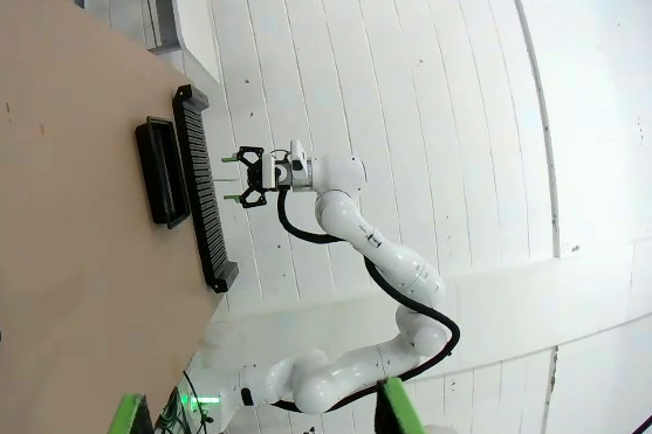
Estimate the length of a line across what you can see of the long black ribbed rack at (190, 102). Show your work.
Actual size ≈ 47.8 cm
Edge pixels: (186, 86), (223, 291)
Apparent size = √((223 − 186)² + (291 − 86)²) = 208 px
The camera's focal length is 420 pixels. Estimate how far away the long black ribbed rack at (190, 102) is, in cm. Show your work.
Distance from the camera = focal length × actual size / apparent size = 420 × 47.8 / 208 = 96.5 cm
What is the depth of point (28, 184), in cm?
35.1
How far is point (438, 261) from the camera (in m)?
2.144
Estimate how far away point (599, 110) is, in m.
1.845
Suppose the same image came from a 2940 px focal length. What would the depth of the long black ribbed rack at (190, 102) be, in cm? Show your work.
Distance from the camera = focal length × actual size / apparent size = 2940 × 47.8 / 208 = 675.6 cm
